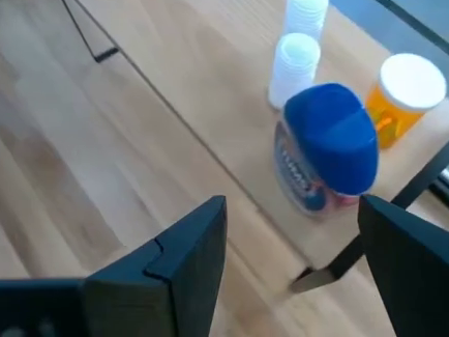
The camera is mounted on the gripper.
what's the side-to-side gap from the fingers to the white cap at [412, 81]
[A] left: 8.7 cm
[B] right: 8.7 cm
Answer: B
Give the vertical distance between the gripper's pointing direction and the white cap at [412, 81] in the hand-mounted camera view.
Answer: Up: 2.0 cm.
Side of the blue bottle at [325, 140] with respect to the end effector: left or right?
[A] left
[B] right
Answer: B
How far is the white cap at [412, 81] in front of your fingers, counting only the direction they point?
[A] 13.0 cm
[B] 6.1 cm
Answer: A
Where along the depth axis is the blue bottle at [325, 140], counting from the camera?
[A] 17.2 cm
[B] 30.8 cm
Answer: A
